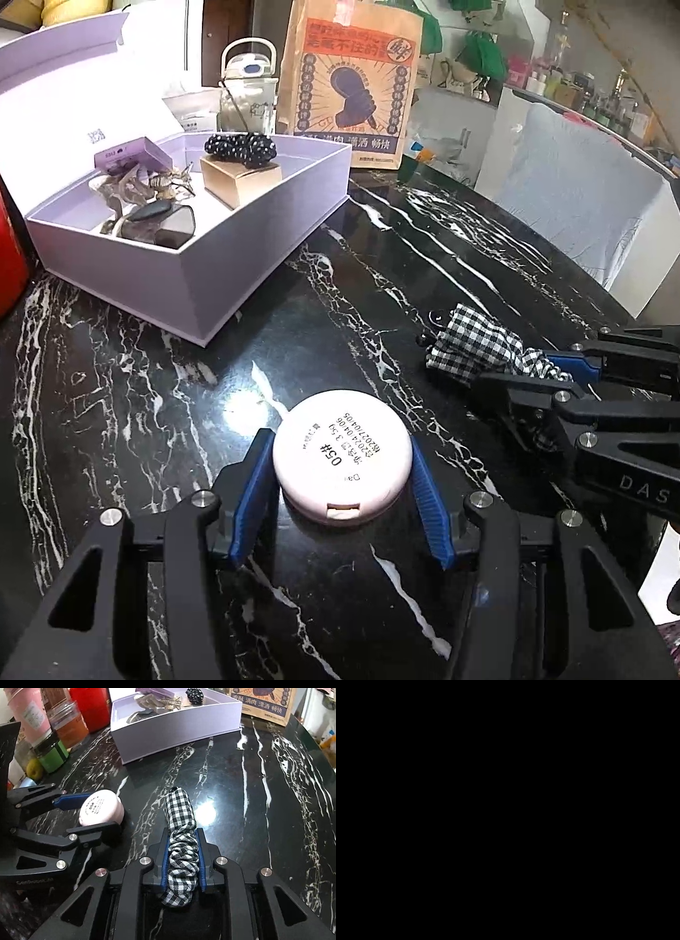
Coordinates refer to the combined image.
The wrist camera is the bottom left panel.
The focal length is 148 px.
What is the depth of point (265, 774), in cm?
17.6
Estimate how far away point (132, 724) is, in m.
0.176
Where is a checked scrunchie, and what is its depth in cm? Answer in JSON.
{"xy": [180, 833], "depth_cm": 10.2}
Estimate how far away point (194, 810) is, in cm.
15.3
